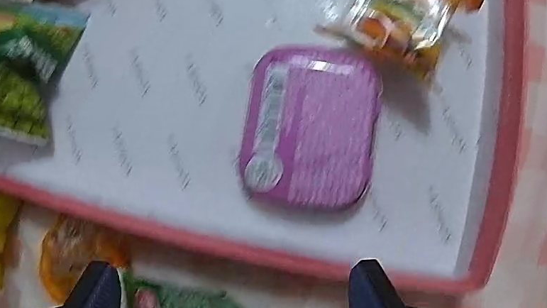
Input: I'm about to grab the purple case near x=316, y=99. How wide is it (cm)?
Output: Something like 4.6 cm.
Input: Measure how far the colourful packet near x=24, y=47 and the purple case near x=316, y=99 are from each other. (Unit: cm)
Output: They're about 12.4 cm apart.
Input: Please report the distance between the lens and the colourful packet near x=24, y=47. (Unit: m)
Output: Somewhere near 0.169 m.
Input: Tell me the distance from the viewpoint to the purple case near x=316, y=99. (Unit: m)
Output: 0.152 m, roughly.
